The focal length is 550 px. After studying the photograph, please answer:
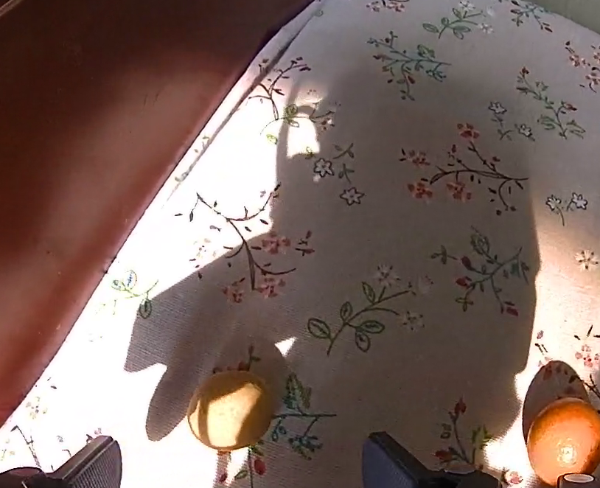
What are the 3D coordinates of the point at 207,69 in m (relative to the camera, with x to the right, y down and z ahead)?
(-0.041, -0.081, 0.241)

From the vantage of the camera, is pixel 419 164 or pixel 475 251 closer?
pixel 475 251

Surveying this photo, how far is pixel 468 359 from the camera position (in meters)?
0.201

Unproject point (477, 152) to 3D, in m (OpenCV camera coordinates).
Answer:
(0.085, -0.045, 0.254)

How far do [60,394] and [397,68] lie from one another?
227mm

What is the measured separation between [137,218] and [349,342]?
10.4cm

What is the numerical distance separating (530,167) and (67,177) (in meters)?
0.207

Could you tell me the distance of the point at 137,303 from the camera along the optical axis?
8.05 inches

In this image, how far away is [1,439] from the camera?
0.172 m

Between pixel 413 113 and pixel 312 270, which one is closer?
pixel 312 270

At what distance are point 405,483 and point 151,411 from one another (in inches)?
4.32

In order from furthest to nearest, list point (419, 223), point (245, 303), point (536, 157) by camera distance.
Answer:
1. point (536, 157)
2. point (419, 223)
3. point (245, 303)

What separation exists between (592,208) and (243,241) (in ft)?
0.551

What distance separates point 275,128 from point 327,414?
0.133 m

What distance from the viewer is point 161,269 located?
213 millimetres

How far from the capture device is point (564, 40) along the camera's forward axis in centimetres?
30.4

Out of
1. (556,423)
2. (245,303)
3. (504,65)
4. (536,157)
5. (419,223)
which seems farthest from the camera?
(504,65)

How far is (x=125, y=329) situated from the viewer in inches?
7.80

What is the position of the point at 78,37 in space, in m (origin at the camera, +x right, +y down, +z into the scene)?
(-0.066, -0.066, 0.152)

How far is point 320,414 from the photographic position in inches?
7.36

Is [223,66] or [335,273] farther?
[223,66]

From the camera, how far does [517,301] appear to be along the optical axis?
215 millimetres

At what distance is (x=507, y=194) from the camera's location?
0.801 ft
